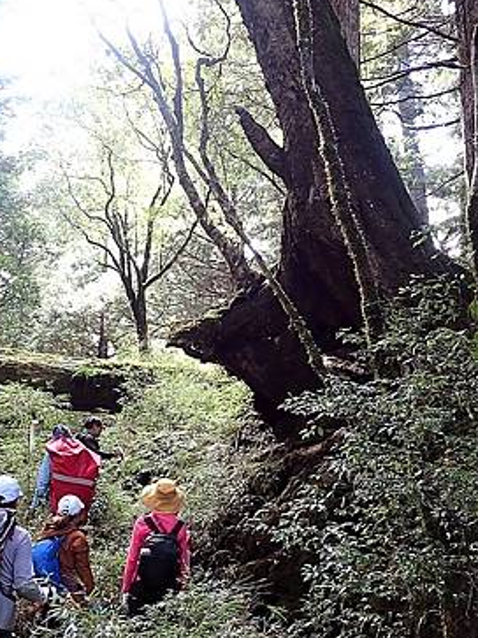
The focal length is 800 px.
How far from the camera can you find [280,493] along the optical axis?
6.61 meters

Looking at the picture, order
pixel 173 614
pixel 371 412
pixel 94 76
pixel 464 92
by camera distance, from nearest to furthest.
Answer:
pixel 371 412 < pixel 173 614 < pixel 464 92 < pixel 94 76

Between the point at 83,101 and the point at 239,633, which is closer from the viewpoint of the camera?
the point at 239,633

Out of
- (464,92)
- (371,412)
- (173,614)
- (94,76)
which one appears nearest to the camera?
(371,412)

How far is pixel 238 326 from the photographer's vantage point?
272 inches

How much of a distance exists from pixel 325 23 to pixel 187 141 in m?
7.88

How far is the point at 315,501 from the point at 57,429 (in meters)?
3.88

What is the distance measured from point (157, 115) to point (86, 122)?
2077 millimetres

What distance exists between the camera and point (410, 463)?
3744 mm

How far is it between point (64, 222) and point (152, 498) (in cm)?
1425

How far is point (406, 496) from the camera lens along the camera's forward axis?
3.82m

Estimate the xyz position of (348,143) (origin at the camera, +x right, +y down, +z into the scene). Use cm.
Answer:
(85, -135, 614)

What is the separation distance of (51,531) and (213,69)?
7566 mm

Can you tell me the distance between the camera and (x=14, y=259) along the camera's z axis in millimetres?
16200

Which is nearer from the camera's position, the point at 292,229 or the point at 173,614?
the point at 173,614

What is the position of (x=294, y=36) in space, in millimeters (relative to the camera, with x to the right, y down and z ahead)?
(438, -2230, 6303)

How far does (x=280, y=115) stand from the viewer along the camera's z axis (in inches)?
257

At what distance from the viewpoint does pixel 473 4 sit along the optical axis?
5936 mm

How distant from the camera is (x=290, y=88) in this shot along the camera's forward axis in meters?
6.39

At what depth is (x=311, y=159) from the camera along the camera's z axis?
20.8 feet

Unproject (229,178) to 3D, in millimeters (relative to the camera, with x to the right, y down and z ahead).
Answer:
(-185, -2737, 15557)

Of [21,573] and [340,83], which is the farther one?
[340,83]

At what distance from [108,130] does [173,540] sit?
1293cm
